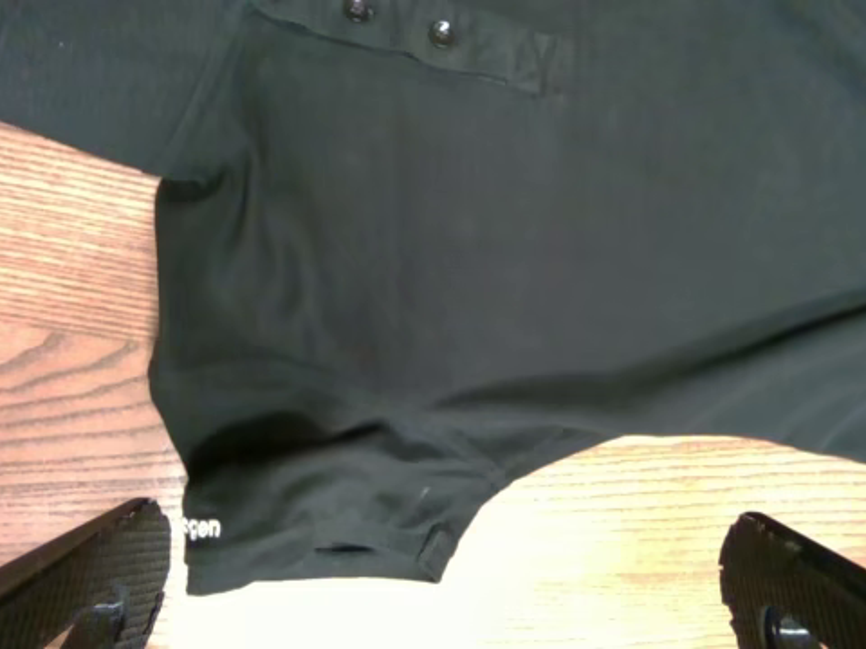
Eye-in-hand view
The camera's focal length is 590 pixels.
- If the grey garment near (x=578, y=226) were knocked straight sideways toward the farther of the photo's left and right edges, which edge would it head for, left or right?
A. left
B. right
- A
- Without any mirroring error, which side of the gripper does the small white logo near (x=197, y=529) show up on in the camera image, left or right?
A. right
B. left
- B
